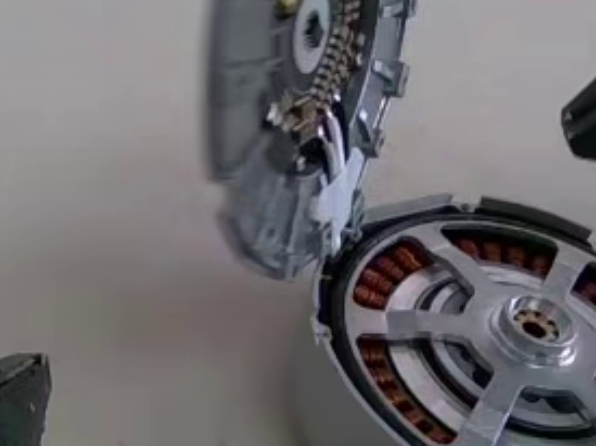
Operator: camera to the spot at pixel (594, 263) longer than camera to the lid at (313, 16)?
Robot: Yep.
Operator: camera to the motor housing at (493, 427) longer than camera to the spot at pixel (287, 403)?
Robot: Nope.
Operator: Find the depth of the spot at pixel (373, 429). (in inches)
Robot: Its depth is about 6in.
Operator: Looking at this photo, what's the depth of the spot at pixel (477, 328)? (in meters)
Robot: Close to 0.18m.
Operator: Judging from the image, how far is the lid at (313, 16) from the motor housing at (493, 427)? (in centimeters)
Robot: Roughly 8cm.
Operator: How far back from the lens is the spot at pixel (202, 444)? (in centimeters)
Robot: Estimated at 17cm.
